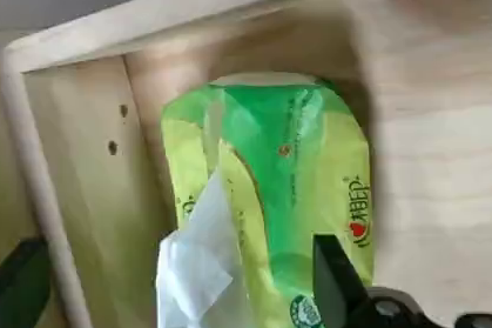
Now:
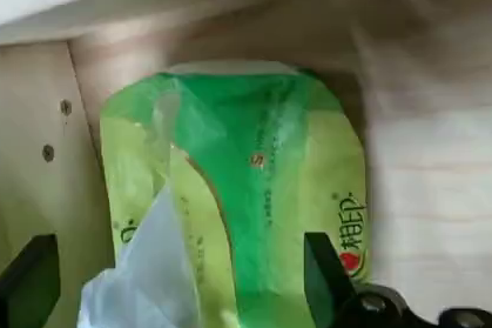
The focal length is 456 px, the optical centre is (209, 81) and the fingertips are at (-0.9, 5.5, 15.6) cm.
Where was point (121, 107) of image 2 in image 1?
[178, 111]
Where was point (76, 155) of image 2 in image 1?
[133, 149]
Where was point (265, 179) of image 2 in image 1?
[291, 166]
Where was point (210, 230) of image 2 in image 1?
[249, 205]
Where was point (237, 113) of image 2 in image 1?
[269, 115]
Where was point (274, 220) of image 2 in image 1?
[297, 197]
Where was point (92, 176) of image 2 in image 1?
[145, 167]
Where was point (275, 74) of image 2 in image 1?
[297, 85]
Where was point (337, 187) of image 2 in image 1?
[347, 172]
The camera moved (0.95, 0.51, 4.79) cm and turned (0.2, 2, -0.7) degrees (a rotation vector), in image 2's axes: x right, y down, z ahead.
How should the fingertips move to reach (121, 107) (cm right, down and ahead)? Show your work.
Same point in image 1: (178, 111)
Lens distortion: small
Corrected for the turn = (178, 111) rotated by (-0.2, -2, 0.7) degrees = (162, 112)
Shift in x = 162 - 121 = 41 px
Pixels from centre = 162 - 209 = -47 px
Depth = (focal length * move right - pixels from centre * move ahead) / shift = (456 * 0.95 - (-47) * 4.79) / 41 = (433.2 - (-225.13)) / 41 = 658.33 / 41 = 16.1 cm
Right of the camera = (x - centre x) * depth / focal length = (121 - 209) * 16.1 / 456 = -3.1 cm
Down from the camera = (y - centre y) * depth / focal length = (107 - 81) * 16.1 / 456 = 0.9 cm
From the fingertips = (right, down, depth) - fingertips = (-3.1, 0.9, 16.1) - (-0.9, 5.5, 15.6) = (-2.2, -4.6, 0.5) cm
Between the fingers? no
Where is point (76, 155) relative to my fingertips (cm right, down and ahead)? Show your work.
Same point in image 1: (133, 149)
Lens distortion: small
Corrected for the turn = (133, 149) rotated by (-0.2, -2, 0.7) degrees = (116, 150)
Shift in x = 116 - 76 = 40 px
Pixels from centre = 116 - 209 = -93 px
Depth = (focal length * move right - pixels from centre * move ahead) / shift = (456 * 0.95 - (-93) * 4.79) / 40 = (433.2 - (-445.47)) / 40 = 878.67 / 40 = 22.0 cm
Right of the camera = (x - centre x) * depth / focal length = (76 - 209) * 22.0 / 456 = -6.4 cm
Down from the camera = (y - centre y) * depth / focal length = (155 - 81) * 22.0 / 456 = 3.6 cm
From the fingertips = (right, down, depth) - fingertips = (-6.4, 3.6, 22.0) - (-0.9, 5.5, 15.6) = (-5.5, -1.9, 6.4) cm
Between the fingers? no
